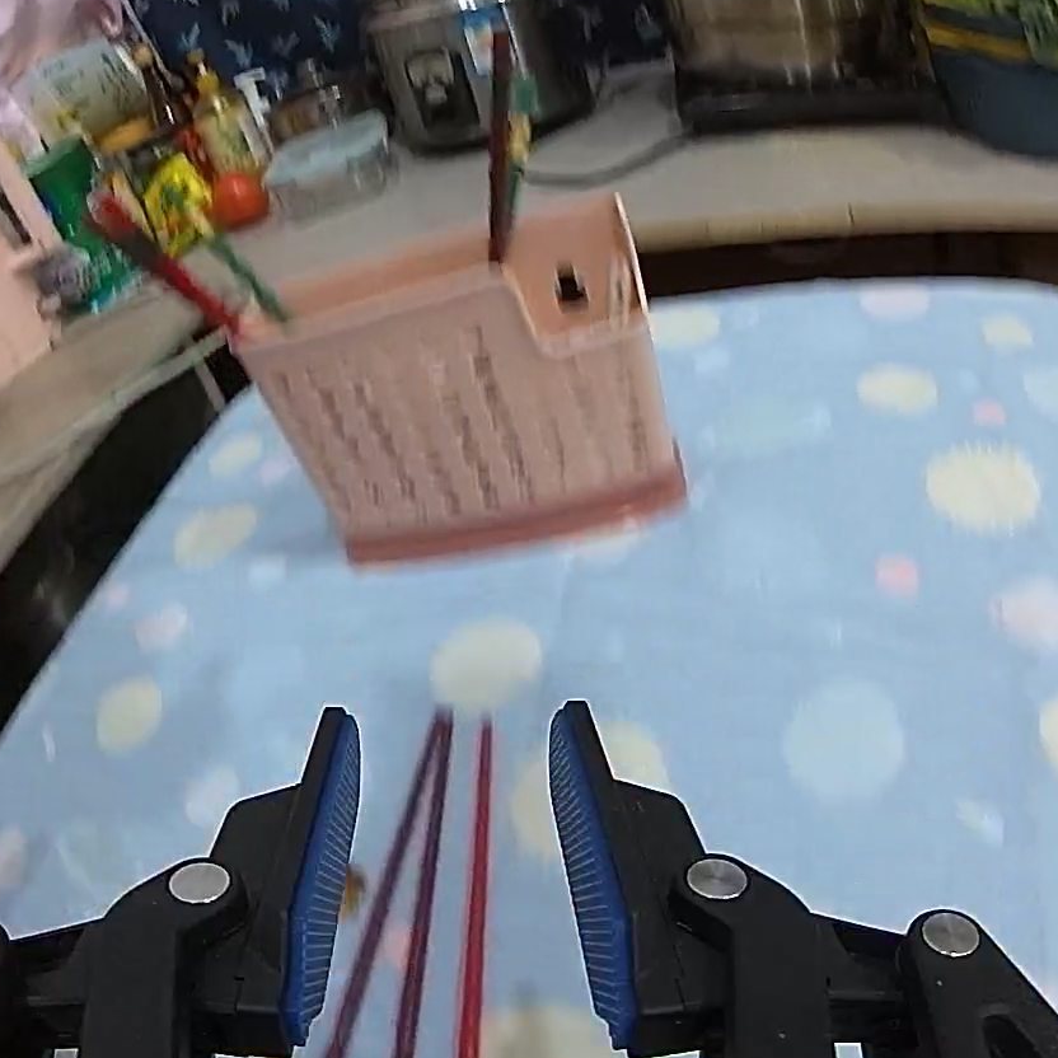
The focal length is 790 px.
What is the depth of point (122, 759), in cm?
38.0
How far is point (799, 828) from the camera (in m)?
0.245
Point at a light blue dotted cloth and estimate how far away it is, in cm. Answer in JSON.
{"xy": [953, 638], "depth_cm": 27.1}
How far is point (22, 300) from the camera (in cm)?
70.8
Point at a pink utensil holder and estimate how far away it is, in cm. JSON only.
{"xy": [458, 403], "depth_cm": 35.4}
